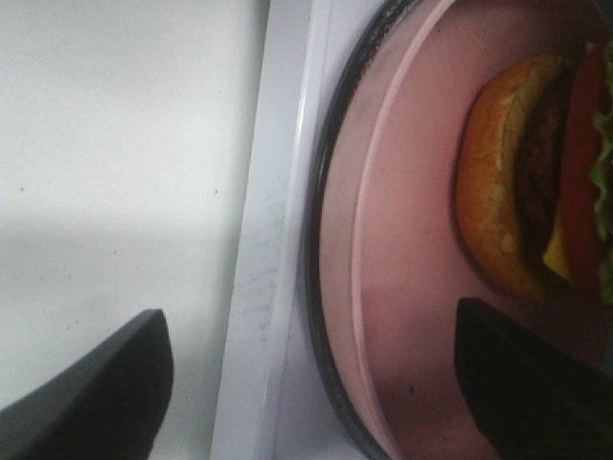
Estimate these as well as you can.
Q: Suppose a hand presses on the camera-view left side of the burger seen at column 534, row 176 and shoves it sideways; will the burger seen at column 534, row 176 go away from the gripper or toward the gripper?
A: away from the gripper
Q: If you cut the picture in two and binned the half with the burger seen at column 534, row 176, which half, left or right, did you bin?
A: right
